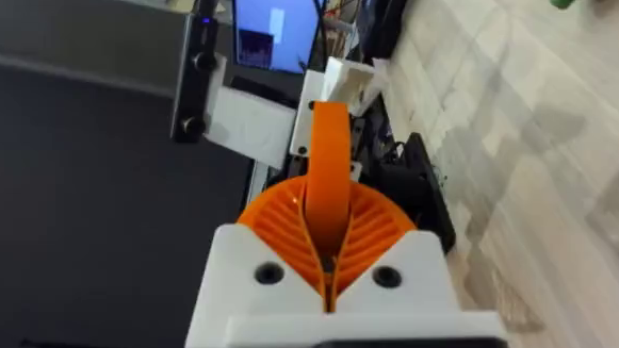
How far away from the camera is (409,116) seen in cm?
61.8

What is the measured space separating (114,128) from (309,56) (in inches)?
81.70

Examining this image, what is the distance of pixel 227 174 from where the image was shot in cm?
302.5

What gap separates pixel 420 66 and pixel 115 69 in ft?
11.38

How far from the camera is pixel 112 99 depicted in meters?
3.36

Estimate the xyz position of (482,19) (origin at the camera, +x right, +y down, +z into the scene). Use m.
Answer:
(0.200, -0.180, 0.446)

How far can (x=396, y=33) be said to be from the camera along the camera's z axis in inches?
29.25

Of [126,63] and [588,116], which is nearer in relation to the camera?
[588,116]

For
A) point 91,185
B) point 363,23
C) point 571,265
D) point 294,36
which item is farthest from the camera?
point 91,185

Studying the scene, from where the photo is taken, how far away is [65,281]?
215.1 cm

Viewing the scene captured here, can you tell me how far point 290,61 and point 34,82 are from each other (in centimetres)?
265.5

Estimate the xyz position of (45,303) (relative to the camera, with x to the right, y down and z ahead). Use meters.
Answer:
(-1.366, 0.673, 2.047)

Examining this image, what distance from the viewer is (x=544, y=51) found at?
330 mm

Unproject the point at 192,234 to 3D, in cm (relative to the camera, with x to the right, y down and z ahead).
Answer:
(-76.4, 39.6, 256.2)

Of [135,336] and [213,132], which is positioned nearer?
[213,132]

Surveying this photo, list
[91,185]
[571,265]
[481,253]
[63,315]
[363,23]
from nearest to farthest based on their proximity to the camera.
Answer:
[571,265], [481,253], [363,23], [63,315], [91,185]

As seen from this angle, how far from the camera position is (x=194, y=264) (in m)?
2.41

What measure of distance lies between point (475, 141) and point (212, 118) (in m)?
0.28

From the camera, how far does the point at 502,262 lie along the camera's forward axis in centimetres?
33.5

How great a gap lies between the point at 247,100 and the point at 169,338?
2.06m

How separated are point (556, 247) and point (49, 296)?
2.44m

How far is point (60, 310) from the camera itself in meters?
2.04
